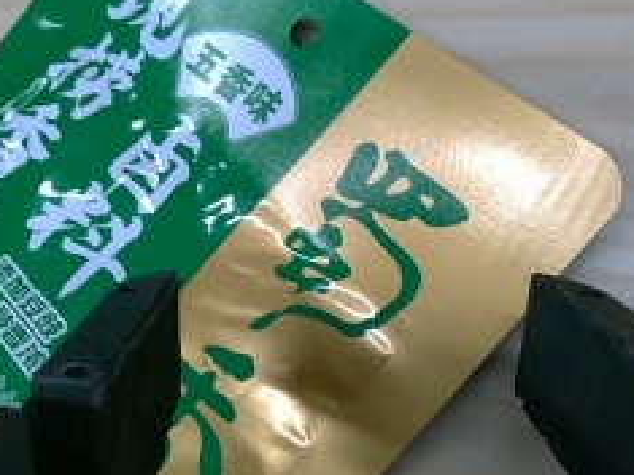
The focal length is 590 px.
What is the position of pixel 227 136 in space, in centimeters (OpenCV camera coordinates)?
(-2.2, -2.4, 14.2)

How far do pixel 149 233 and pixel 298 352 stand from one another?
0.154ft

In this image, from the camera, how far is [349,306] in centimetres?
12.3

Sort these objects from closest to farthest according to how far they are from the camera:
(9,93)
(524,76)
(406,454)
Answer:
(406,454) < (524,76) < (9,93)

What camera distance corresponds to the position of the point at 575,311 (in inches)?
3.17

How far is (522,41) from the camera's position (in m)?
0.139

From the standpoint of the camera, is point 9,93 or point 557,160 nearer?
point 557,160

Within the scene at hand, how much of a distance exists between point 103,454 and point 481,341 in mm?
77

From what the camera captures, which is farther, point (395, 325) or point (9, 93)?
point (9, 93)

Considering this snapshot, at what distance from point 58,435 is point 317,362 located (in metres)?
0.063

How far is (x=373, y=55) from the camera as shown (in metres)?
0.139

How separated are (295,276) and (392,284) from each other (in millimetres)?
21

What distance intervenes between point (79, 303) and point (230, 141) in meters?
0.052

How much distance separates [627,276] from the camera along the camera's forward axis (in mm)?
118

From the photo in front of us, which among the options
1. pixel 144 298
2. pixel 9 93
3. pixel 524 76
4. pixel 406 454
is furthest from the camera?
pixel 9 93

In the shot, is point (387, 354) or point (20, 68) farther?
point (20, 68)

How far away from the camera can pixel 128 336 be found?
7.6 cm

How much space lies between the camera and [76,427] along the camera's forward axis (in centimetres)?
6.4

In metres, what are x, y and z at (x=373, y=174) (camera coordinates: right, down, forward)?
(0.012, -0.014, 0.130)

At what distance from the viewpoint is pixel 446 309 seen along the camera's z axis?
11.9 cm

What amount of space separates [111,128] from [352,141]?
0.064 meters

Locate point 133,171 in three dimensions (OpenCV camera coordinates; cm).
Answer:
(-4.6, -1.6, 14.5)

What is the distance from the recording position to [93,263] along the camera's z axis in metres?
0.138
